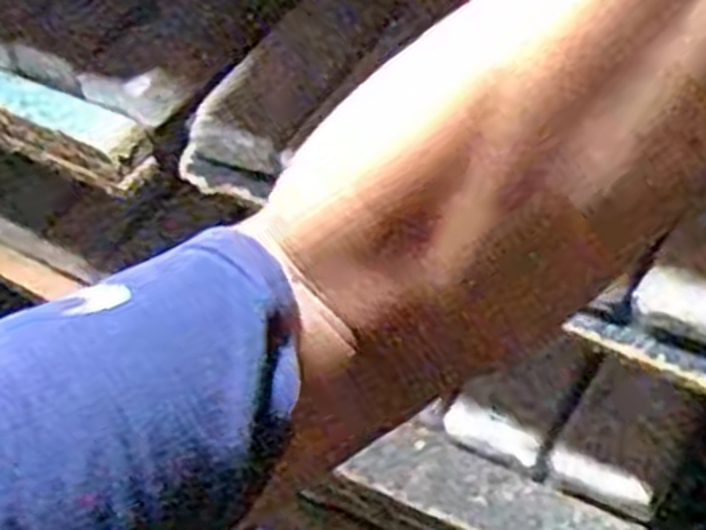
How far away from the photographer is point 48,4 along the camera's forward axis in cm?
66.8

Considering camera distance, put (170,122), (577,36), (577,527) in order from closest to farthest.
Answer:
1. (577,36)
2. (577,527)
3. (170,122)

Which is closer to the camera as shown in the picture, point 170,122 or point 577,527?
point 577,527

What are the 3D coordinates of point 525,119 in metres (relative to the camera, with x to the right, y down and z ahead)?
(0.045, -0.038, 0.279)

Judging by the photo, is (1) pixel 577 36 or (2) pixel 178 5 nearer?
(1) pixel 577 36

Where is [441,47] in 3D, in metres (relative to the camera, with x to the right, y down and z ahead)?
(0.025, -0.062, 0.308)

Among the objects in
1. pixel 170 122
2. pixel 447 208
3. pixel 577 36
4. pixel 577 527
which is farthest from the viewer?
pixel 170 122

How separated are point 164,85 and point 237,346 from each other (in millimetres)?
442

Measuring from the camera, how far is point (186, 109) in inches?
27.93

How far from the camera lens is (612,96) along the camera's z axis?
0.268 metres

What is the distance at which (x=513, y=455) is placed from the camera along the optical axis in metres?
0.690

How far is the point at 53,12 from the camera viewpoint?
675mm

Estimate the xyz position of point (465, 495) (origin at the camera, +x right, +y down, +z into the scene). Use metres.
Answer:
(0.070, 0.145, 0.681)

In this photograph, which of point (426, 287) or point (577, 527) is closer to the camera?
point (426, 287)

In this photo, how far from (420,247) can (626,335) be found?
0.878ft

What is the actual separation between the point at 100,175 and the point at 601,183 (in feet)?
1.548

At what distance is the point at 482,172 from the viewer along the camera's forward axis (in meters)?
0.289

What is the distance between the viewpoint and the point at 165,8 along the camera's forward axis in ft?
2.179

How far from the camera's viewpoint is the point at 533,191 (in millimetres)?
287

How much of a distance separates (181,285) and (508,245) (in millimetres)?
92

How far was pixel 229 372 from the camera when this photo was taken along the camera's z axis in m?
0.290

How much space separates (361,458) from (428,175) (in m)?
0.450

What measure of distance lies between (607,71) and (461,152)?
44 millimetres
